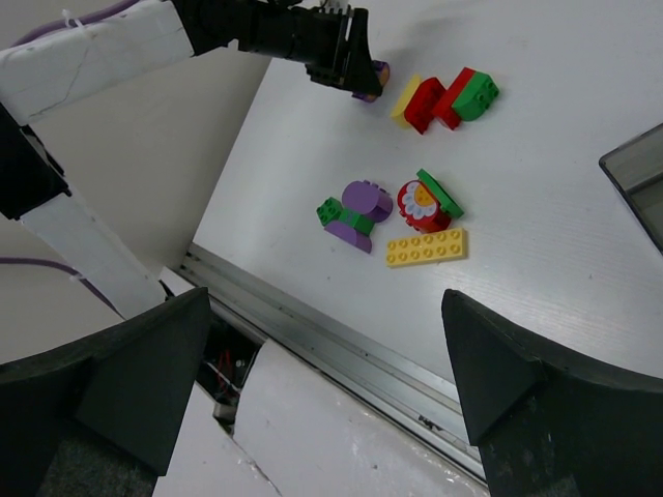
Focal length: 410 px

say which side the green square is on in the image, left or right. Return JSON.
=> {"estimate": "right"}
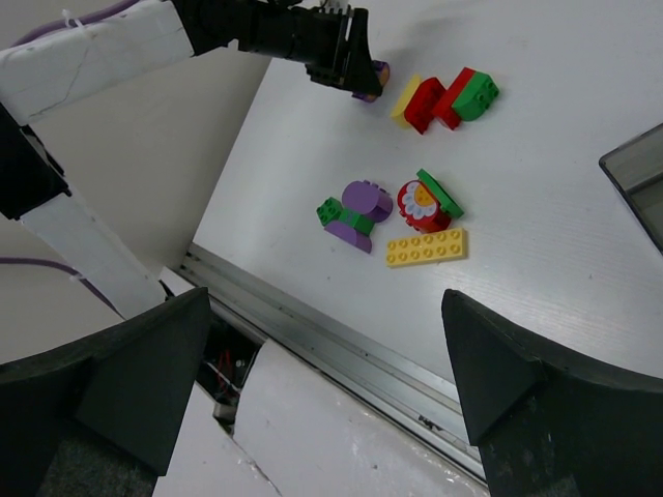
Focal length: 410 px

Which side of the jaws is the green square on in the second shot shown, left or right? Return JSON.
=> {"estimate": "right"}
